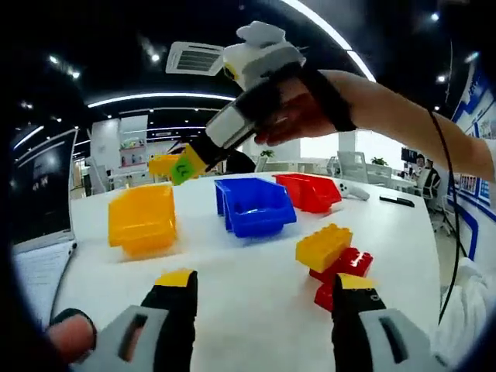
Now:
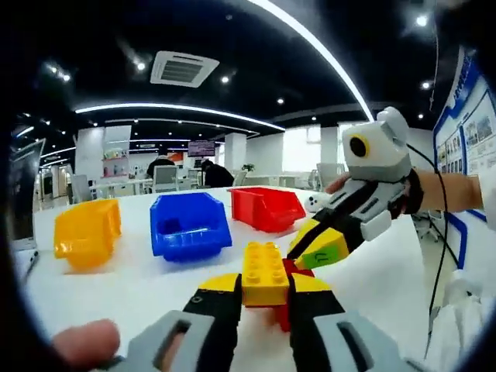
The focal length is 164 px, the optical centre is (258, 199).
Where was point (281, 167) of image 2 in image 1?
[299, 154]
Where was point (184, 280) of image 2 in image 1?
[260, 253]
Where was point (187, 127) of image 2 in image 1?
[203, 114]
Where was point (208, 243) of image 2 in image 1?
[276, 220]
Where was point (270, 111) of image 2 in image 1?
hidden
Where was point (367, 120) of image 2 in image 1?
hidden
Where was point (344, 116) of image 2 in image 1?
hidden
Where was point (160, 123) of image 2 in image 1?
[176, 112]
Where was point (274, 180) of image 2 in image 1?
[293, 166]
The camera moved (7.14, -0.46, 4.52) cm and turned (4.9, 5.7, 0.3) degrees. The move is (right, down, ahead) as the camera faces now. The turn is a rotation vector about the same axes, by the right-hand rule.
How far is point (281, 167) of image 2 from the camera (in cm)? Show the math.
Match in image 1: (299, 154)
Lens distortion: small
With the camera's turn undone = (299, 154) rotated by (-4.9, -5.7, -0.3) degrees = (281, 169)
Parallax in y = 169 - 167 = 2 px, too small to triangulate
Estimated depth ≈ 533.2 cm
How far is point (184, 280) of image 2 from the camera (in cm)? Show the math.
Match in image 1: (260, 253)
Lens distortion: too large to triangulate
Estimated depth ≈ 16.9 cm
